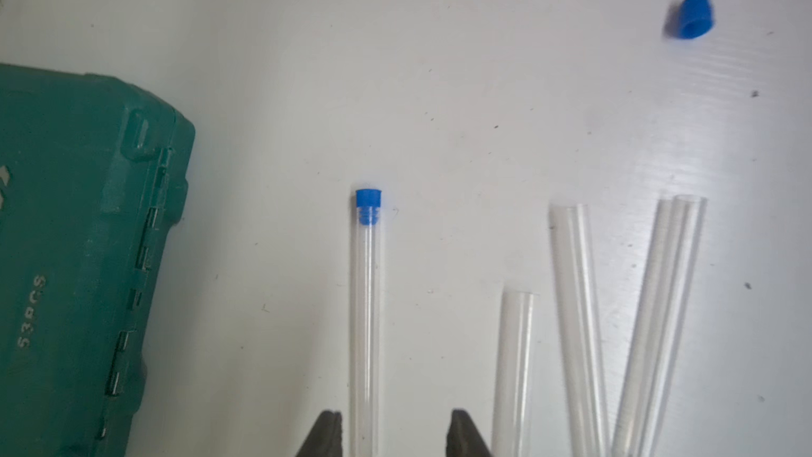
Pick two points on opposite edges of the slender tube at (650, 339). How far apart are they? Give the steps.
True size: about 2.3 cm
Edges: (633, 336), (677, 344)
Apparent size = sqrt((677 - 633)^2 + (344 - 336)^2) = 45 px
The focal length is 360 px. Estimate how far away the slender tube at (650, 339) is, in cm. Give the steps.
Distance = focal length * true size / apparent size = 360 * 2.3 / 45 = 18.4 cm
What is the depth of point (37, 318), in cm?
19.8
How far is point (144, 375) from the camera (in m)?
0.24
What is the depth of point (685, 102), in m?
0.21
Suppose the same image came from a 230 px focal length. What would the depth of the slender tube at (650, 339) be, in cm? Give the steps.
Distance = focal length * true size / apparent size = 230 * 2.3 / 45 = 11.8 cm
